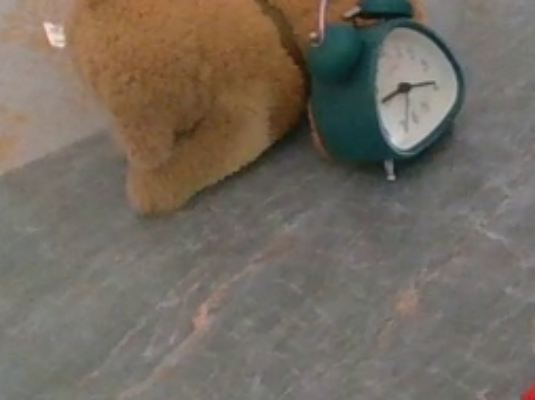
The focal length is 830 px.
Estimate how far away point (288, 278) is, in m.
0.454
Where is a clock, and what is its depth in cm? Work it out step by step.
Location: (388, 83)
Edges: (353, 161), (410, 1)
Apparent size = √((410 - 353)² + (161 - 1)²) = 170 px
Actual size ≈ 10.2 cm
Depth = focal length · actual size / apparent size = 830 · 10.2 / 170 = 49.8 cm
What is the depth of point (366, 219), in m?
0.479
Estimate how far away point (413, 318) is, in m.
0.403
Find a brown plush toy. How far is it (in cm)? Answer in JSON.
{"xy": [191, 62], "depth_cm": 49.5}
